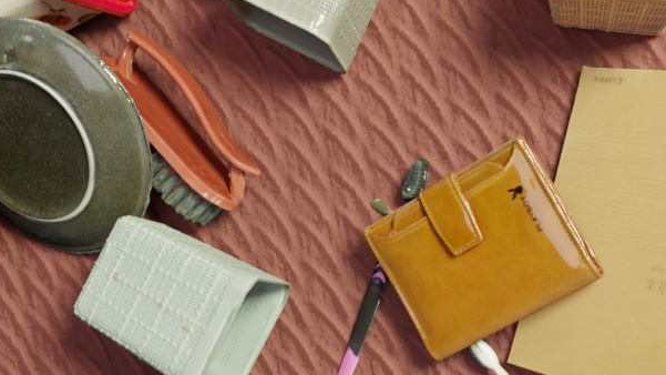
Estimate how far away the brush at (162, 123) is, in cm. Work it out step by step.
Opposite edges: (120, 52), (235, 211)
Actual size across the view ≈ 14.0 cm
Apparent size = √((235 − 120)² + (211 − 52)²) = 196 px
Focal length ≈ 1020 px
Distance from the camera = focal length × actual size / apparent size = 1020 × 14.0 / 196 = 72.9 cm
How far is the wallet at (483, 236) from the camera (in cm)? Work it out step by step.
Opposite edges: (399, 298), (564, 206)
Actual size across the view ≈ 12.5 cm
Apparent size = √((564 − 399)² + (298 − 206)²) = 189 px
Distance from the camera = focal length × actual size / apparent size = 1020 × 12.5 / 189 = 67.5 cm
